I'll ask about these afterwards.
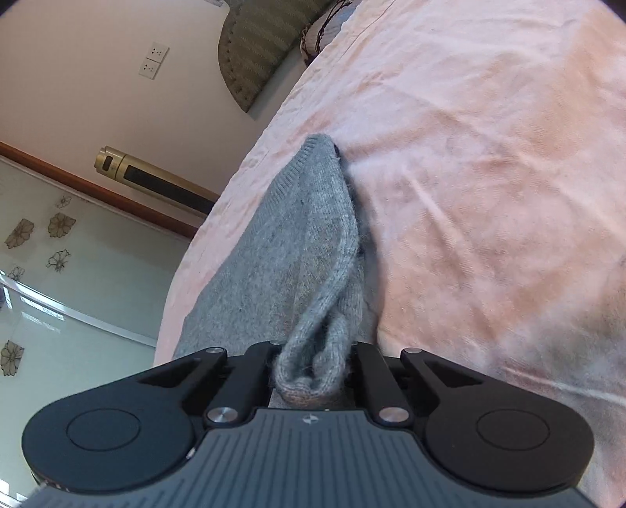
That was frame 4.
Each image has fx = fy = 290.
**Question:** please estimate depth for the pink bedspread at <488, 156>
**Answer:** 107mm

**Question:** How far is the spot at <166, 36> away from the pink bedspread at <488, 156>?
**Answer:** 1415mm

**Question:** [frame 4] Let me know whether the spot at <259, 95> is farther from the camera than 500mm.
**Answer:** yes

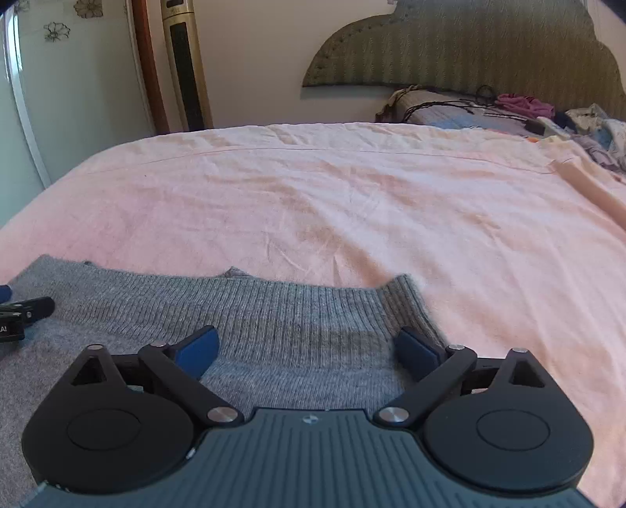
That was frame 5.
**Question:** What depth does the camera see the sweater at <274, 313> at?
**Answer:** 141mm

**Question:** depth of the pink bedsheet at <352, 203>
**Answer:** 258mm

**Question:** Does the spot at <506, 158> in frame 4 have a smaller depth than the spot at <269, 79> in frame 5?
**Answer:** yes

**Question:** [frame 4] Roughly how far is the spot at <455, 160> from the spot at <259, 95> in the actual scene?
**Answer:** 1275mm

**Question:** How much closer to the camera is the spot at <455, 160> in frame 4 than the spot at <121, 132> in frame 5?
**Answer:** 891mm

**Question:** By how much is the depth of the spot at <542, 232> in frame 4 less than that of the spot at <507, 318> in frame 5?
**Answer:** 66mm

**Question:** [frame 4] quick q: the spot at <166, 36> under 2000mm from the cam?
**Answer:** yes

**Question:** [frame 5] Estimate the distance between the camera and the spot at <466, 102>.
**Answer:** 755mm

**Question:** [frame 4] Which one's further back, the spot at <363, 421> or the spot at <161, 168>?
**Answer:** the spot at <161, 168>

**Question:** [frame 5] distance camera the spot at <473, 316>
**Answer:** 151mm

